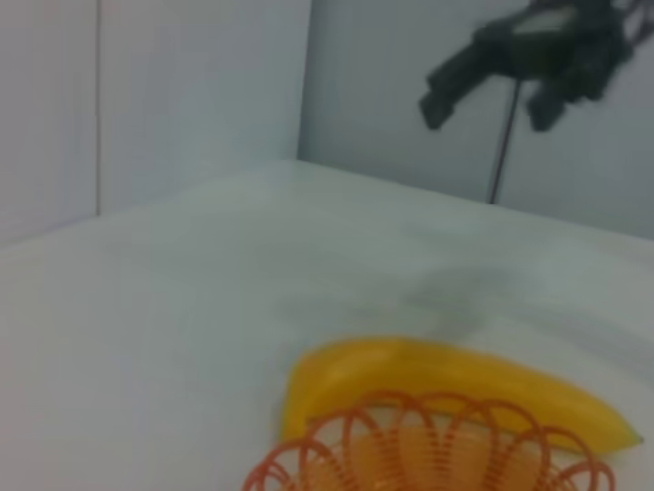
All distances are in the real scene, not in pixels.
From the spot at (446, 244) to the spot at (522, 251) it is 7 cm.
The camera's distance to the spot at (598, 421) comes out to 46 cm.
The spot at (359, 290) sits 65 cm from the camera.
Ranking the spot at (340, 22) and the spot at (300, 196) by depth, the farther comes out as the spot at (340, 22).
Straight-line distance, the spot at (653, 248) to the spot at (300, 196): 35 cm.
